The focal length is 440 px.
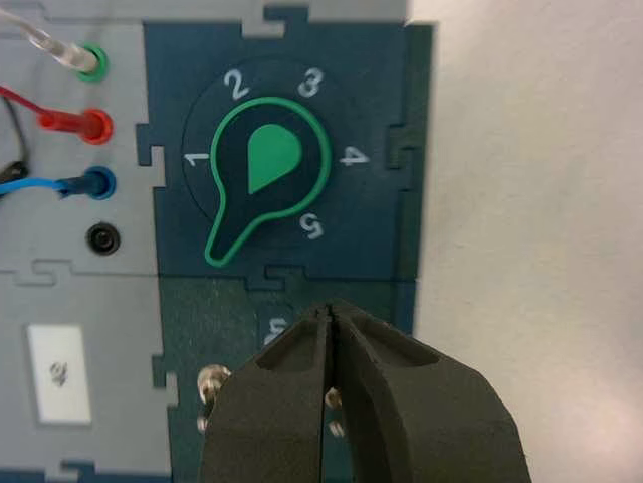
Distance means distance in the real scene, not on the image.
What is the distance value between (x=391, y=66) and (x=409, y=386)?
12.6 cm

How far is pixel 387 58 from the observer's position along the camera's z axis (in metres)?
0.17

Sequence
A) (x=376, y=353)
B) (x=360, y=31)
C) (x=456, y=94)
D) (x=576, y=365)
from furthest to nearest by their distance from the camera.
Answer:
(x=576, y=365)
(x=456, y=94)
(x=360, y=31)
(x=376, y=353)

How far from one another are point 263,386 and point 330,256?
0.10 m

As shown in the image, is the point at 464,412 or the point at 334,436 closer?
the point at 464,412

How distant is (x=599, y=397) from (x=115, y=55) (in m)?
0.34

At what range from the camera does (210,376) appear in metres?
0.19

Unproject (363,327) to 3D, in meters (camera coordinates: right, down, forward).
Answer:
(0.010, 0.022, 0.112)

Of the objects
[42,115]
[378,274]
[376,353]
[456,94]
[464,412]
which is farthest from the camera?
[456,94]

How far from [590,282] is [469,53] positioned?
0.16 metres

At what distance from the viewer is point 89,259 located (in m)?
0.18

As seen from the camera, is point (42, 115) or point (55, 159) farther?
point (55, 159)

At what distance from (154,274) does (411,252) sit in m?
0.11

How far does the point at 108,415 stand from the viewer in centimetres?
19.6

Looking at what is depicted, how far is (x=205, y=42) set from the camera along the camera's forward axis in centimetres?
16.2

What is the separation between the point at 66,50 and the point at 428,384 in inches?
5.97

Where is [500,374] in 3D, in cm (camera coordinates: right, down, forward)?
(11.8, 8.8, 29.0)

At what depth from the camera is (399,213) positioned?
177 mm

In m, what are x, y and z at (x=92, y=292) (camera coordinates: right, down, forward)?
(-0.099, 0.022, 0.183)

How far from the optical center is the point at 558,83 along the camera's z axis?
0.827ft

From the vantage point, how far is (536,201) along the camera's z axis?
0.874 ft

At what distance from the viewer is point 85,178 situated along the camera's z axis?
160 millimetres

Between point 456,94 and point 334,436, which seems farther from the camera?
point 456,94
